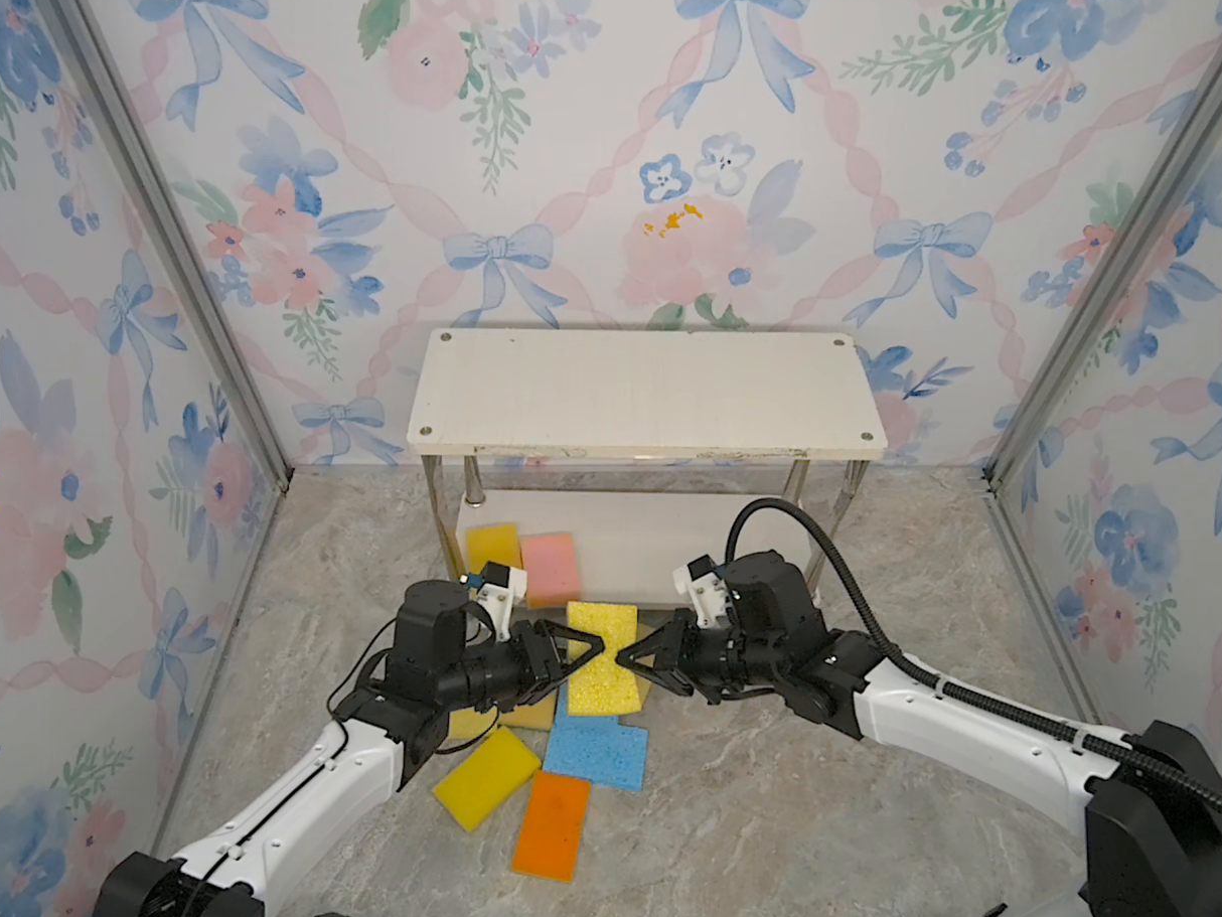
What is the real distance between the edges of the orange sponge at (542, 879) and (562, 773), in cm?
11.9
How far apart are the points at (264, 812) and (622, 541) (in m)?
0.643
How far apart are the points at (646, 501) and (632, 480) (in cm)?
13.1
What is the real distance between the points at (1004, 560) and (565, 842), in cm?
77.3
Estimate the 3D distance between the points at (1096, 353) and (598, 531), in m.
0.731
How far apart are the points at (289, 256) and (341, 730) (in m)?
0.687
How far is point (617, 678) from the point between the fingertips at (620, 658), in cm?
2.5
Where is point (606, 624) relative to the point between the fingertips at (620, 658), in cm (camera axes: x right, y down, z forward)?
-1.5, -3.6, 1.1
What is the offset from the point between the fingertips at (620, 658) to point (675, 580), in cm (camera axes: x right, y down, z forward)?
5.9, -8.5, -0.3
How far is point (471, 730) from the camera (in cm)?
72.9
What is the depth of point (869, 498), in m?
1.202
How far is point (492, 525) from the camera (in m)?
1.081
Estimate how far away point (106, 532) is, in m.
0.828
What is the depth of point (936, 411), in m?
1.183
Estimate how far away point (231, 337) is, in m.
1.055
